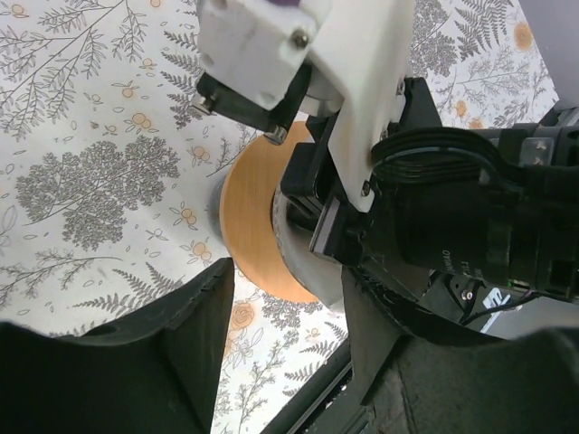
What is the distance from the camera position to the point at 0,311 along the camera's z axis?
283 millimetres

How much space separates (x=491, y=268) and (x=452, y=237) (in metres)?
0.016

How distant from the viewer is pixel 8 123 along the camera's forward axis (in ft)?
0.922

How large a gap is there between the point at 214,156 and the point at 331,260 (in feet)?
0.845

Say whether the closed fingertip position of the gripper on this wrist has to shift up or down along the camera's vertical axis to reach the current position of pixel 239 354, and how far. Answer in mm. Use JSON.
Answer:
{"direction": "down", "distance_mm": 121}

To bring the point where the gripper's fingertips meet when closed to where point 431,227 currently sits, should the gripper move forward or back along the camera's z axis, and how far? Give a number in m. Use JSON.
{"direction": "back", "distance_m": 0.025}

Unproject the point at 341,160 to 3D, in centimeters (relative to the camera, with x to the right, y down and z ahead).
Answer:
(1.5, -1.8, 10.4)

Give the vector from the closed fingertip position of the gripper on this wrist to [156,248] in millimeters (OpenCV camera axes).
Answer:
(-124, 7, 180)

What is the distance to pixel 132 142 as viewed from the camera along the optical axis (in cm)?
31.8

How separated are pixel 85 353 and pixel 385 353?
0.062 m

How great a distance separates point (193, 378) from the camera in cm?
8.8

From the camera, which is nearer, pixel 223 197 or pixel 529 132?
pixel 529 132

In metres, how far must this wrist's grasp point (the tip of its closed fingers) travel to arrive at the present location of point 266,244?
0.073

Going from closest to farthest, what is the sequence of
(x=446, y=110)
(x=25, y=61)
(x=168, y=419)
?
(x=168, y=419) → (x=25, y=61) → (x=446, y=110)

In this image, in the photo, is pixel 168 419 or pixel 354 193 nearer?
pixel 168 419

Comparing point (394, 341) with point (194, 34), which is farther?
point (194, 34)

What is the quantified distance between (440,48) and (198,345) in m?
0.502

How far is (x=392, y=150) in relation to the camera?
0.343 ft

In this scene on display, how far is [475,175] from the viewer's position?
0.108 m

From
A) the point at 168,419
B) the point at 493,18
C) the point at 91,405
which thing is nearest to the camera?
the point at 91,405

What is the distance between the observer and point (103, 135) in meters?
0.308

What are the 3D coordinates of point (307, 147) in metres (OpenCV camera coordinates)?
(0.006, -0.026, 0.129)

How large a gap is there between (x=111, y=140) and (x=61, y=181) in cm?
5.4

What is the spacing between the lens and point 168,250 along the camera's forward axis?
334 mm

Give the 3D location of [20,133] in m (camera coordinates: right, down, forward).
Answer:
(-0.220, -0.071, 0.284)

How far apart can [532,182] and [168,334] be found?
105mm

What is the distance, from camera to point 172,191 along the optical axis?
333mm
